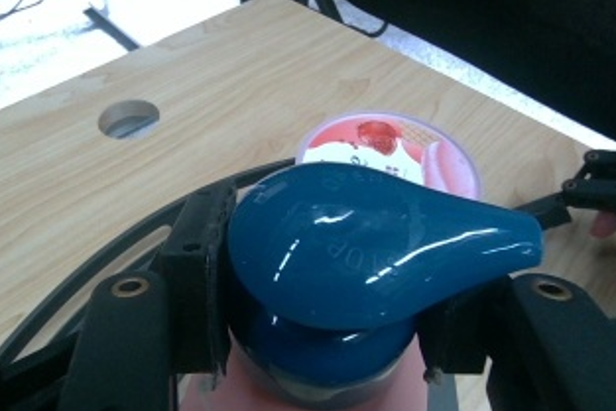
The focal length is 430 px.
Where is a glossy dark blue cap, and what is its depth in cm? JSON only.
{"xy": [357, 246], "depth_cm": 7.5}
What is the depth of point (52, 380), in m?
0.07
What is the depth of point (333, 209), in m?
0.08
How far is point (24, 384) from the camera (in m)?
0.07
